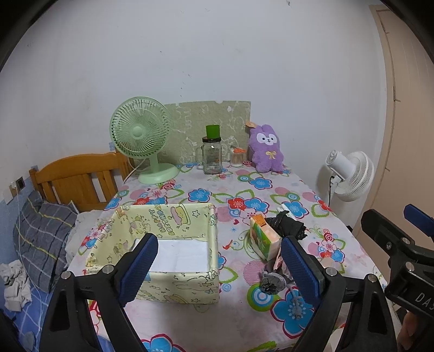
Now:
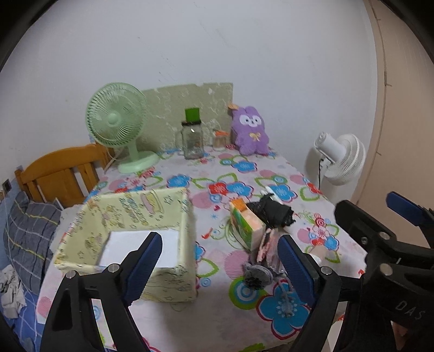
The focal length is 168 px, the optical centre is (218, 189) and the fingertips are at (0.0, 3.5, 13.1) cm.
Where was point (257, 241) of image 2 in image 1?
[274, 252]
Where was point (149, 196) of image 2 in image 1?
[178, 209]
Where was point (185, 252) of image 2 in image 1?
[215, 260]
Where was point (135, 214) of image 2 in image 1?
[163, 225]
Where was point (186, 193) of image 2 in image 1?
[213, 208]
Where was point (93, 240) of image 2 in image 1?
[121, 246]
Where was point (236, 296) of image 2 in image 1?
[253, 299]
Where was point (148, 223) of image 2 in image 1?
[174, 233]
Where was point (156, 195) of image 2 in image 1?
[184, 208]
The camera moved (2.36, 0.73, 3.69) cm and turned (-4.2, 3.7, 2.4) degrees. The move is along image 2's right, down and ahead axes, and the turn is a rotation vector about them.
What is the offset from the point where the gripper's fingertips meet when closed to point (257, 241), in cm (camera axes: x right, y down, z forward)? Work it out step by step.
In image 1: (274, 252)
Lens distortion: small
With the camera's turn undone = (274, 252) rotated by (4.2, -3.7, -2.4) degrees = (263, 235)
Parallax in x = 263 - 257 = 6 px, too small to triangulate
Depth by eye ~ 23.6 cm
Right of the camera ~ 5.8 cm
Down from the camera ~ 7.8 cm
Offset = (right, down, depth) - fingertips = (5.8, 7.8, 23.6) - (0.0, 3.5, 13.1) = (5.8, 4.3, 10.5) cm
Between the fingers? no
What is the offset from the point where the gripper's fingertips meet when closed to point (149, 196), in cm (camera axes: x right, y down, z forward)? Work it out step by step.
In image 1: (178, 209)
Lens distortion: too large to triangulate
Depth by eye ~ 26.7 cm
Right of the camera ~ -11.7 cm
Down from the camera ~ 1.3 cm
Offset = (right, down, depth) - fingertips = (-11.7, 1.3, 26.7) - (0.0, 3.5, 13.1) = (-11.7, -2.2, 13.6) cm
Between the fingers? no
